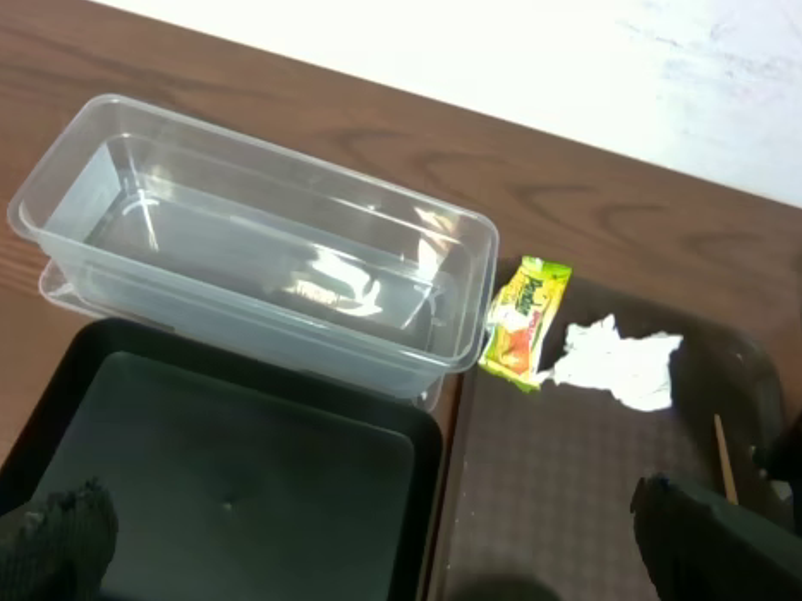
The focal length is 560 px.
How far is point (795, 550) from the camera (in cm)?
6.6
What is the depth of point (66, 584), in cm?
8.3
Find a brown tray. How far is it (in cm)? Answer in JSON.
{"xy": [557, 452], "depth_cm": 45.3}
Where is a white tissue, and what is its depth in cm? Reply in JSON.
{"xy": [610, 363], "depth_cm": 48.0}
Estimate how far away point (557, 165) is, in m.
0.61
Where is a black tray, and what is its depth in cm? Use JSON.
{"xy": [267, 469], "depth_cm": 40.2}
